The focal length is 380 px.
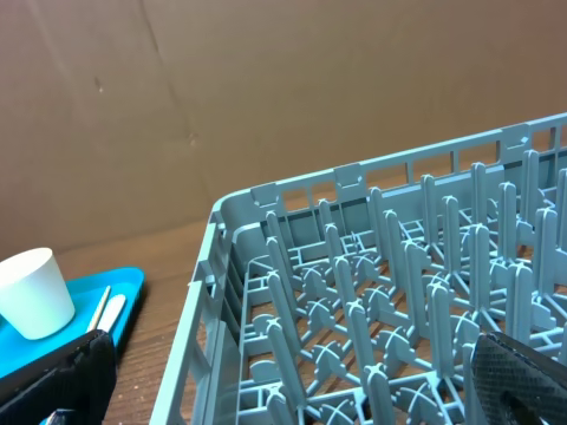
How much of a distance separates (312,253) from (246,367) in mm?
166

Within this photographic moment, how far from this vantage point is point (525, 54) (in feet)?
1.779

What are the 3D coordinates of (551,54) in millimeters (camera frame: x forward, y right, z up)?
(542, 391, 230)

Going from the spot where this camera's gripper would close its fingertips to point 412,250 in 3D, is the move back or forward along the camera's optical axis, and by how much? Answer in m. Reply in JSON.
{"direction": "forward", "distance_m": 0.191}

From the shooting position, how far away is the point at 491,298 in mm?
320

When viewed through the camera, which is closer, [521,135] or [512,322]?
[512,322]

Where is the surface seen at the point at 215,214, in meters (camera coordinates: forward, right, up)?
(0.399, -0.070, -0.002)

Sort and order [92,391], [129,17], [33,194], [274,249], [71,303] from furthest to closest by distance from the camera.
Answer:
1. [33,194]
2. [129,17]
3. [71,303]
4. [274,249]
5. [92,391]

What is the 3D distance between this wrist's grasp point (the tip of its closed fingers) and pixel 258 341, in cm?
25.6

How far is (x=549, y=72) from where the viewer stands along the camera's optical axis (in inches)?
21.79

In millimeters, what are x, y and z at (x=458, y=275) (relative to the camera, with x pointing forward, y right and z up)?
(359, 167, -60)

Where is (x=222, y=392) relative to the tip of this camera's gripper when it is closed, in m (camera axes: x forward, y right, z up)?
(0.169, -0.044, -0.089)

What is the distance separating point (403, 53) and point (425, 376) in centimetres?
44.4

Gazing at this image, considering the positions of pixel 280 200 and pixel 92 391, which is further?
pixel 280 200

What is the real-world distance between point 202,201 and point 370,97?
1.021ft

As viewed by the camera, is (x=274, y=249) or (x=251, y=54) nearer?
(x=274, y=249)

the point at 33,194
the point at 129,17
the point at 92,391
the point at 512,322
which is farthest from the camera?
the point at 33,194

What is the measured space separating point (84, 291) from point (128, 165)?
0.202 m

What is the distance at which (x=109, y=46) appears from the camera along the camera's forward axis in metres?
0.531

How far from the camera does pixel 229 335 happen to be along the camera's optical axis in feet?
1.018

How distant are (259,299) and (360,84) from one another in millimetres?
348

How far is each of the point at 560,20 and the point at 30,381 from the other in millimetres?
698

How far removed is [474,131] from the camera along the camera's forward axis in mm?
589

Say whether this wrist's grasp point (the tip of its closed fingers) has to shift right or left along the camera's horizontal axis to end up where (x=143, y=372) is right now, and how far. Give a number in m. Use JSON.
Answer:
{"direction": "left", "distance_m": 0.134}

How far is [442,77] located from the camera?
0.554 m

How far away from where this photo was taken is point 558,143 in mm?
413

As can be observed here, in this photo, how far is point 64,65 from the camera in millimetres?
541
